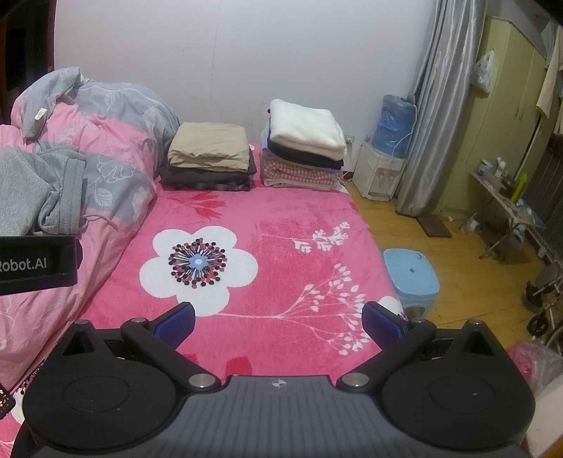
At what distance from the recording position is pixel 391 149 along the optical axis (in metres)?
1.559

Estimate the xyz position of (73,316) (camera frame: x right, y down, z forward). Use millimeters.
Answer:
(-391, 141, 376)

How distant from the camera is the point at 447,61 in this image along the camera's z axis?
1.021 m

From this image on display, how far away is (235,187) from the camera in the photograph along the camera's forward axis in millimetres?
758

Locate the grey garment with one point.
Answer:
[31,190]

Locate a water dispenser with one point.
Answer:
(385, 158)

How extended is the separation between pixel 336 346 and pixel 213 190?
0.541m

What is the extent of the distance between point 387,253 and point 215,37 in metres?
1.493

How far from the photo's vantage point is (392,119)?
1436mm

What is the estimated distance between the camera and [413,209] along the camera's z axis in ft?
5.503

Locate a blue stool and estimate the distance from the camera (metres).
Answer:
(411, 275), 0.929 metres

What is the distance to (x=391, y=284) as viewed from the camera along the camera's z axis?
58.2 cm

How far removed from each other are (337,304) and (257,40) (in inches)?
59.14

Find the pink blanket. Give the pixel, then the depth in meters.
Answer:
(281, 226), 0.663 meters

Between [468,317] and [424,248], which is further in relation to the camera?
[424,248]

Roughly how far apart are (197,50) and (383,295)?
1.588 metres

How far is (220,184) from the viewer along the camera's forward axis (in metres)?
0.750

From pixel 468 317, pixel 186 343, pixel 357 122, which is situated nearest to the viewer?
pixel 186 343

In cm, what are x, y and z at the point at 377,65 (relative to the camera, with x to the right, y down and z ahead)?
(63.5, -113.7, 132.4)

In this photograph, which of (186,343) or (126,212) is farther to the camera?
(126,212)

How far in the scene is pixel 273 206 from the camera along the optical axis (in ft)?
2.371
